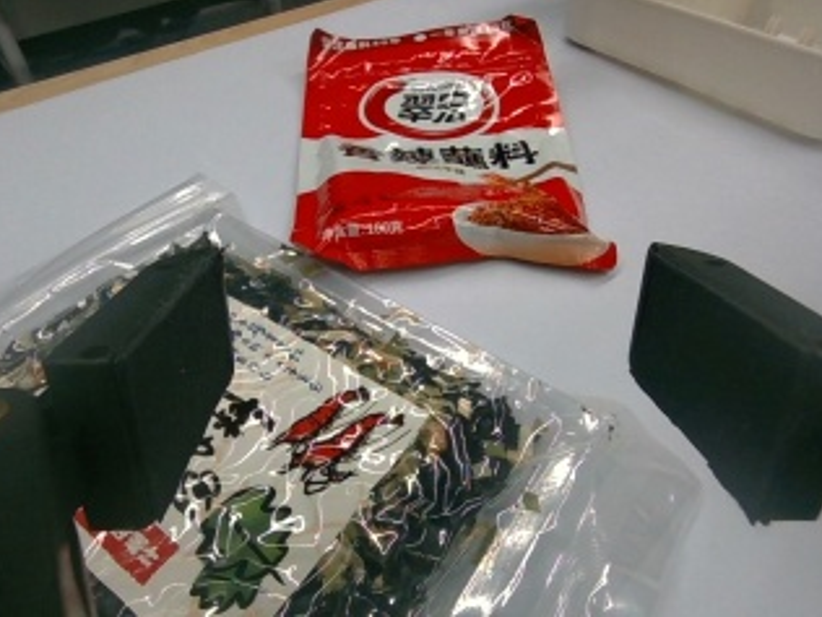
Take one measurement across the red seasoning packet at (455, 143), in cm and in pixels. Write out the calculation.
Physical size ≈ 15.4 cm
Opposite edges: (303, 143), (568, 143)
Size in the image = 568 − 303 = 265 px
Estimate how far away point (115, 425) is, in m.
0.072
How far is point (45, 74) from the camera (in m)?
1.511
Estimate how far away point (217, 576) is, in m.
0.155
